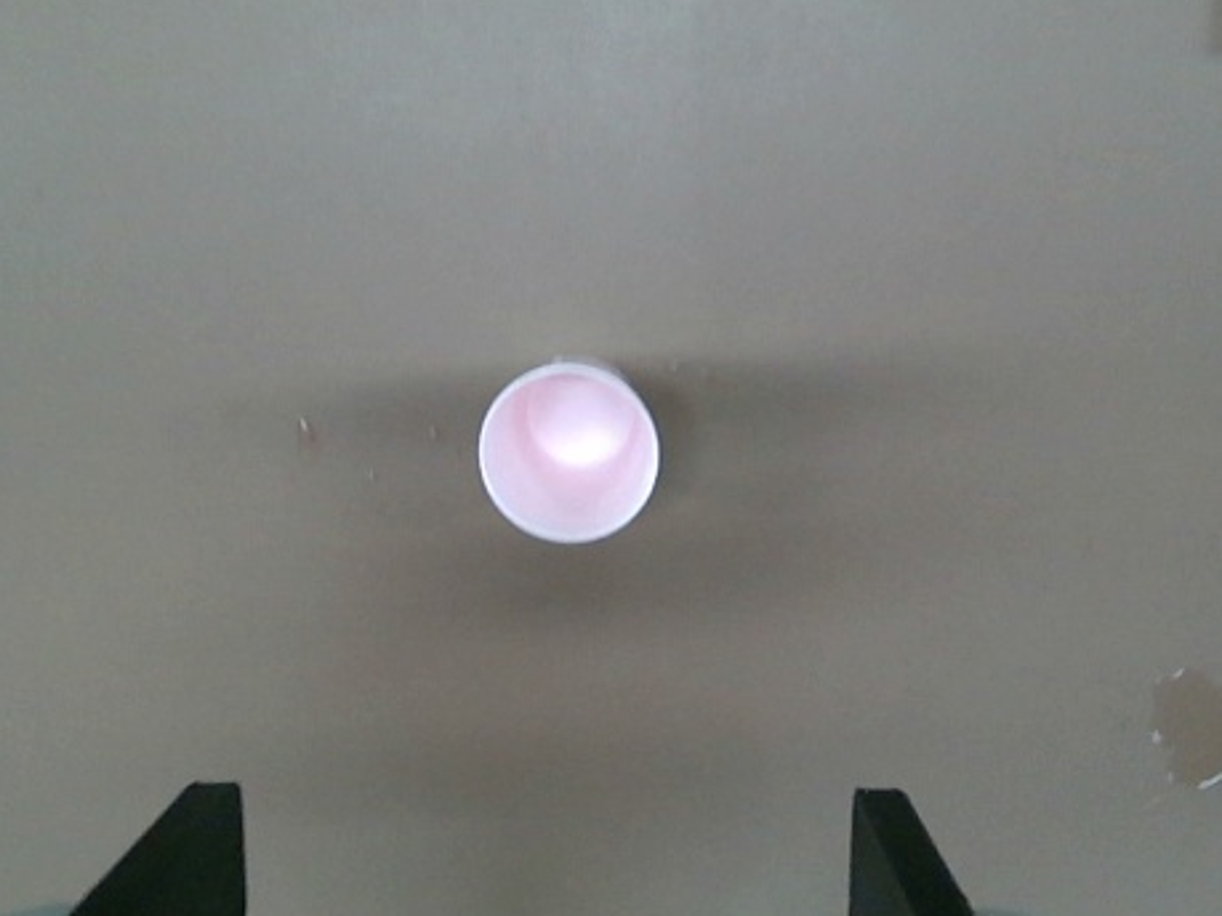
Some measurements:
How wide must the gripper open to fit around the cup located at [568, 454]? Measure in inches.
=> 3.4
